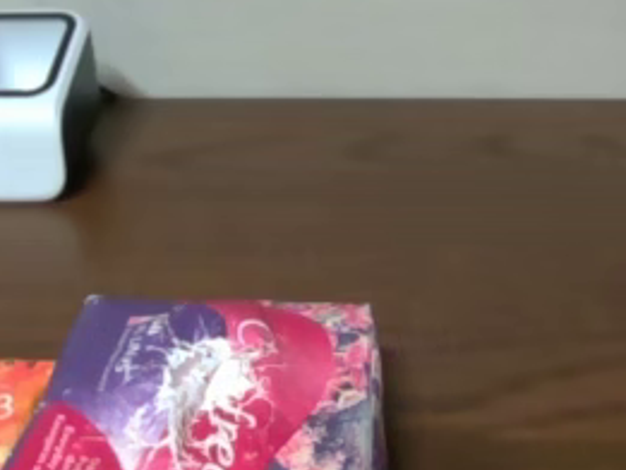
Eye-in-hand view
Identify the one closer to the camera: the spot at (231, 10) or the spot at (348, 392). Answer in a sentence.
That would be the spot at (348, 392).
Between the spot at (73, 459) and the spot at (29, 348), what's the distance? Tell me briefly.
About 0.142 meters.
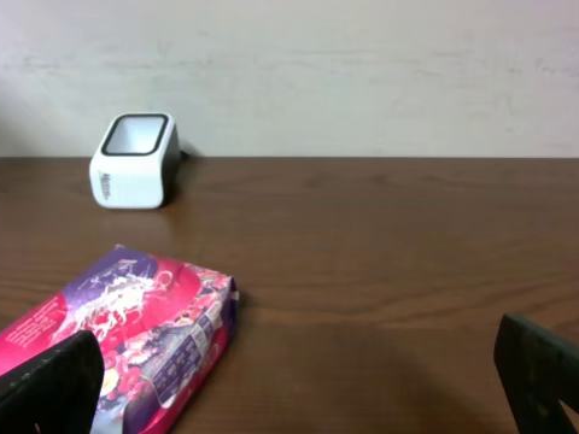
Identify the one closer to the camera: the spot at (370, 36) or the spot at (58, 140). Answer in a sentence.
That would be the spot at (370, 36).
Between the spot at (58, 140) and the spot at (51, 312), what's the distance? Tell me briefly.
About 0.443 meters.
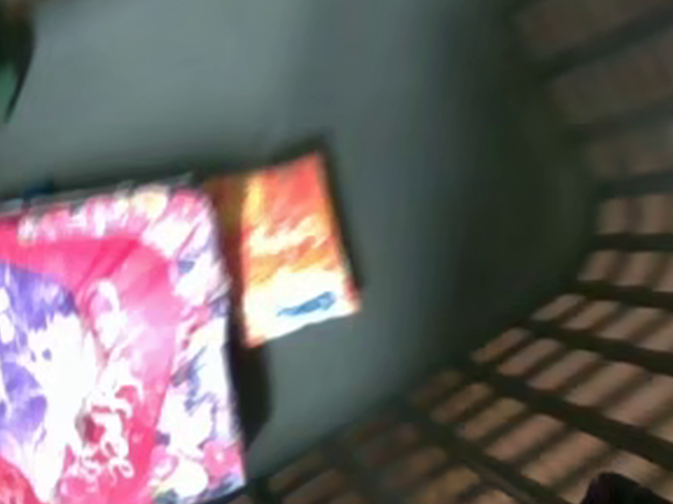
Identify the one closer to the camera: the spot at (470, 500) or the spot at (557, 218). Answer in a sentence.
That would be the spot at (470, 500).
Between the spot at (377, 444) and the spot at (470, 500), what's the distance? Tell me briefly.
About 0.063 meters.
